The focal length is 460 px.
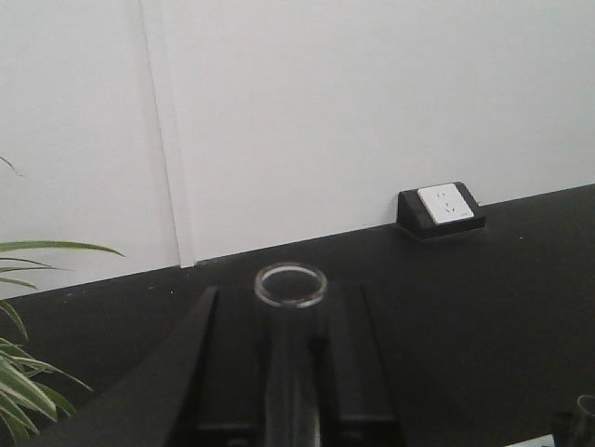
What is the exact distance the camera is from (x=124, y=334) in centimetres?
64.1

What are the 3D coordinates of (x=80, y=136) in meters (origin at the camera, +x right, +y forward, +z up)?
(-0.307, 0.687, 0.100)

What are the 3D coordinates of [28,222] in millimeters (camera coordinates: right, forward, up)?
(-395, 707, -28)

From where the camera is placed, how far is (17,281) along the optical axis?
2.344 ft

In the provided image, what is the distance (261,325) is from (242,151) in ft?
2.282

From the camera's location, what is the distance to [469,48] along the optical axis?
0.854 m

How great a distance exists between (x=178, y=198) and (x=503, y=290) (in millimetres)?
536

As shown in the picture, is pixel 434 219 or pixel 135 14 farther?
pixel 434 219

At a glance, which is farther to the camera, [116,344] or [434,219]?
[434,219]

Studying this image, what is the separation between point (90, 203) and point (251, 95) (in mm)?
308

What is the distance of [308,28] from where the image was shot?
0.744 metres

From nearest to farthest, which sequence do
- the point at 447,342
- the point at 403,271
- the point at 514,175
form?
the point at 447,342 → the point at 403,271 → the point at 514,175

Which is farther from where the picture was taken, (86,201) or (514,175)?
(514,175)

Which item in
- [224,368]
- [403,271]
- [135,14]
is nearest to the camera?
[224,368]

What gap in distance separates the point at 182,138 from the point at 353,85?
1.013ft

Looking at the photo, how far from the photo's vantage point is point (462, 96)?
885mm

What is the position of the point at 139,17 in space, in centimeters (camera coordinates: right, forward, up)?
(-20.9, 65.8, 26.6)

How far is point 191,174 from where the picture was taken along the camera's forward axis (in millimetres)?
766

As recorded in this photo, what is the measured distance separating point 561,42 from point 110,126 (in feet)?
2.837

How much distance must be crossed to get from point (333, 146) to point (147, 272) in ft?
1.298

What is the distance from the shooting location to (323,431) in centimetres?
7.9

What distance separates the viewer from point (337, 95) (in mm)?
801

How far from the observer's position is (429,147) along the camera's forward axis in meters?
0.903
